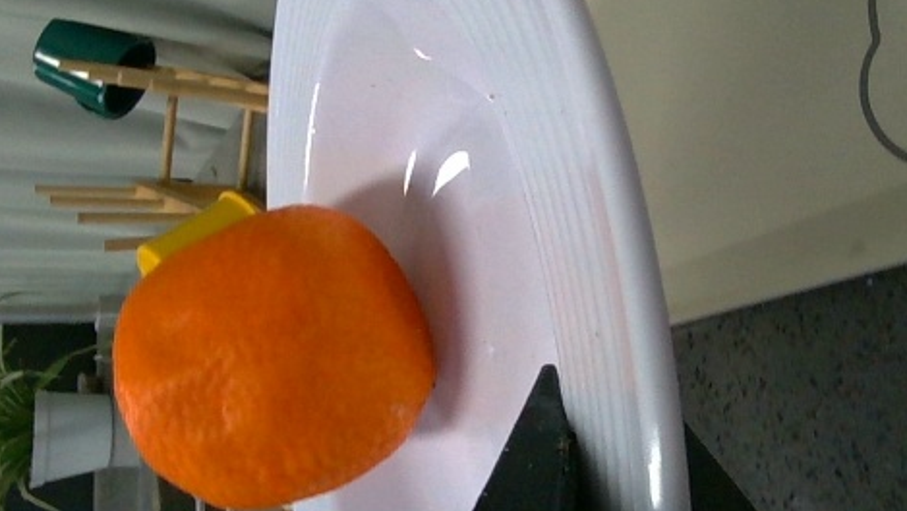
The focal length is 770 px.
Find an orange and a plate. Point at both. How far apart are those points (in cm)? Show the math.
Orange: pixel (271, 353), depth ≈ 15.1 cm
Plate: pixel (443, 105), depth ≈ 16.5 cm
Offset across the image ≈ 6.0 cm
Depth offset = 16.5 - 15.1 = 1.4 cm
Straight-line distance = sqrt(offset across the image^2 + depth offset^2) = sqrt(6.0^2 + 1.4^2) = 6.2 cm
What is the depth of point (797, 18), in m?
0.212
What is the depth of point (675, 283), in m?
0.247
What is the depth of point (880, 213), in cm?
18.6
